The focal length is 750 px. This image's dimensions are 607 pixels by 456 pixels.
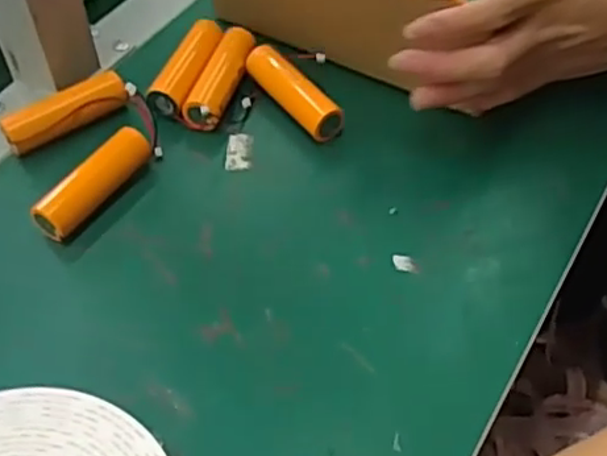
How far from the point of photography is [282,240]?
39.3 cm

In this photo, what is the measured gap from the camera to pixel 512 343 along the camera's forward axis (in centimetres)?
35.0

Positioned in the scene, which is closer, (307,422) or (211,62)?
(307,422)

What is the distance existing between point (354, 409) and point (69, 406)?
0.401ft

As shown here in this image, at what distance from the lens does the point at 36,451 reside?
11.70 inches

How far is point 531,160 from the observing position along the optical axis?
1.422 ft

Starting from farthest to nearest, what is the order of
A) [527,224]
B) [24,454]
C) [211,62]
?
[211,62] → [527,224] → [24,454]

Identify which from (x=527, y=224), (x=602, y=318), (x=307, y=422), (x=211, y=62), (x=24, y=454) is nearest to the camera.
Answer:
(x=24, y=454)

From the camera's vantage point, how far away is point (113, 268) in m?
0.384

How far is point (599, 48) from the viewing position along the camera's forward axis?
42.0 centimetres

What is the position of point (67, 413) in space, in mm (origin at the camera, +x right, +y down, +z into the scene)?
(-97, 76, 307)

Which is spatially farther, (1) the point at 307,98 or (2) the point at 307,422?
(1) the point at 307,98

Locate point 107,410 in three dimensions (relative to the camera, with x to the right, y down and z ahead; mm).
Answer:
(-81, 75, 308)

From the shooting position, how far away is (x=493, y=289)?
37.1 cm

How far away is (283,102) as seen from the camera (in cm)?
44.7

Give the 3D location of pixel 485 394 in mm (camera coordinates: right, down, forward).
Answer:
(81, 75, 332)

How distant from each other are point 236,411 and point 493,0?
24.0 centimetres

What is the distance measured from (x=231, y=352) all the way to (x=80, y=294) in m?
0.087

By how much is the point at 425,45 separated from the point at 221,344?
18.4 centimetres

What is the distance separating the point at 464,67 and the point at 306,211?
110mm

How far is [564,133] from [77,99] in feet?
0.925

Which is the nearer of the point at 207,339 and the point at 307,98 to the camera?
the point at 207,339

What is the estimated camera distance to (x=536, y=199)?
0.412 meters
